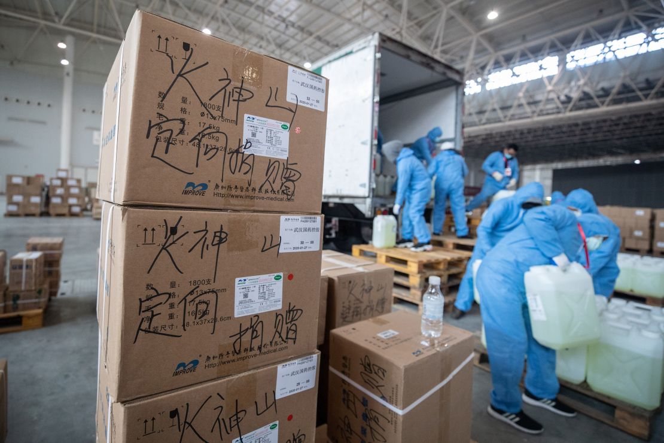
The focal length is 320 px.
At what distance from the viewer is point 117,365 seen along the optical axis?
0.86 m

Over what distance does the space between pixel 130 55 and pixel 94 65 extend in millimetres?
19534

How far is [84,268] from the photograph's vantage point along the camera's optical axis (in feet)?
17.5

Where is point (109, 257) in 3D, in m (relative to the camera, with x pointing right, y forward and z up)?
(-0.72, 1.05, -0.12)

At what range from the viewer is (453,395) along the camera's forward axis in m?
1.52

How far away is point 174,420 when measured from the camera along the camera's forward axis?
3.12ft

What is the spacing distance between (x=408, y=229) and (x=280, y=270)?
12.6ft

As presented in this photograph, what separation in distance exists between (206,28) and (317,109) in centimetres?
1194

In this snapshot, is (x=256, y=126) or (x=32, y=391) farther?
(x=32, y=391)

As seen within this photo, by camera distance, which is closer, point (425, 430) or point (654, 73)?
point (425, 430)

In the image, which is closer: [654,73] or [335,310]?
[335,310]

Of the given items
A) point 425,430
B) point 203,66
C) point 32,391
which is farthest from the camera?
point 32,391

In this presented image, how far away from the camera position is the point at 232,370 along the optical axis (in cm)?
106

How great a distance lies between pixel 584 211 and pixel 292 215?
186 inches

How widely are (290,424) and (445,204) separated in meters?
4.70

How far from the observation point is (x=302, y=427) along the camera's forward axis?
1.25m

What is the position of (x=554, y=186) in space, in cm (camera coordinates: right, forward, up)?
(1080, 1572, 170)

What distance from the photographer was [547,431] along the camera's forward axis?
2.15 m

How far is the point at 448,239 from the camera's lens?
5004 mm

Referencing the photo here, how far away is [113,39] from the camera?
40.2 feet

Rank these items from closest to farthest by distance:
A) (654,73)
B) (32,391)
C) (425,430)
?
(425,430) < (32,391) < (654,73)

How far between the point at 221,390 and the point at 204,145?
0.76 metres

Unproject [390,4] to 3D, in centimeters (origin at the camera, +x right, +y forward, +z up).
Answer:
(169, 932, 623)
